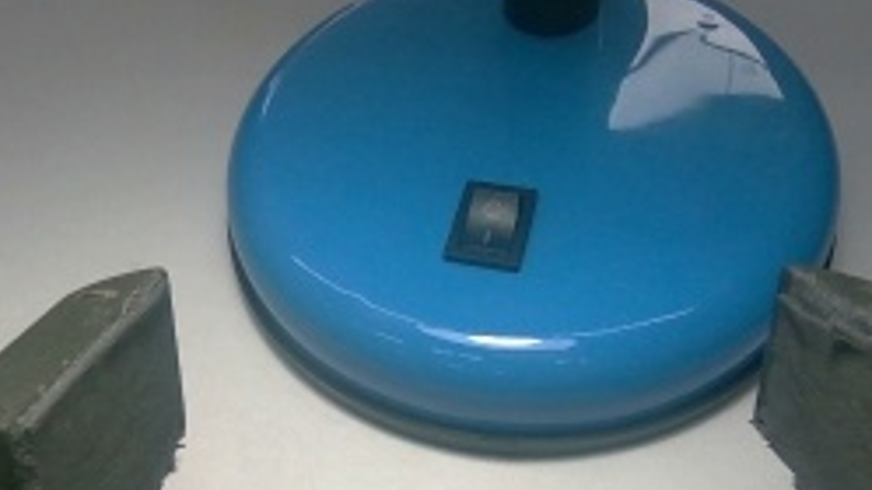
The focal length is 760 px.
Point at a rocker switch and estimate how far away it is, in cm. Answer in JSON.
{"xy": [488, 225], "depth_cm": 15.4}
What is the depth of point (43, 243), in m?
0.195
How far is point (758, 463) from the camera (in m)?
0.148
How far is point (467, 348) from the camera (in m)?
0.143
